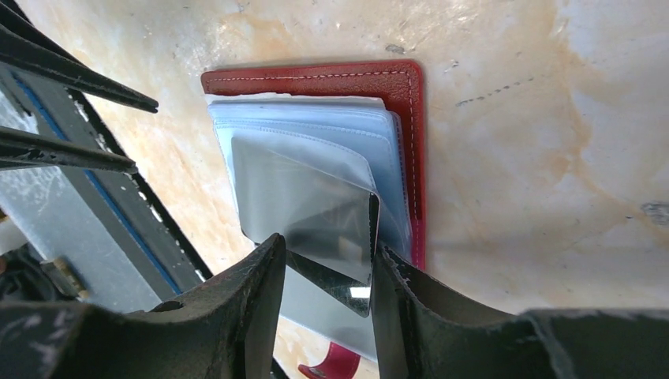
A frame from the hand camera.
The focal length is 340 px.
Reading across the image the way English is read, which one comes later, the open red wallet located at x=410, y=118 or the grey card located at x=308, y=205?
a) the grey card
b) the open red wallet
=> b
Which of the two gets the smaller horizontal pixel coordinate, the grey card located at x=308, y=205 or the open red wallet located at x=410, y=118?
a) the open red wallet
b) the grey card
=> b
